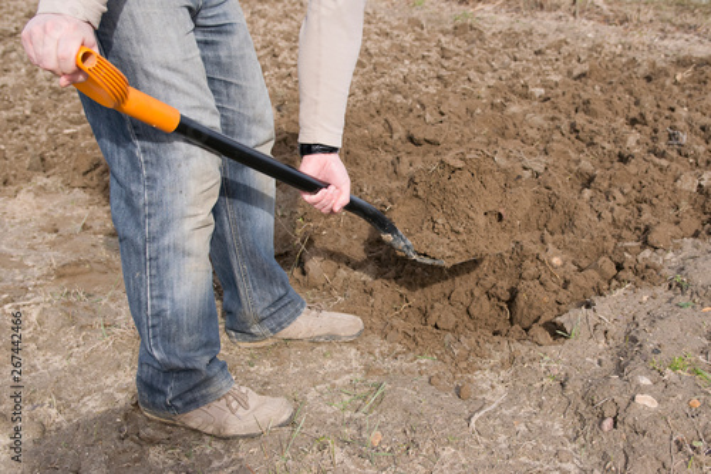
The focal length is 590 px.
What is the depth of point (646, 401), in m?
2.062
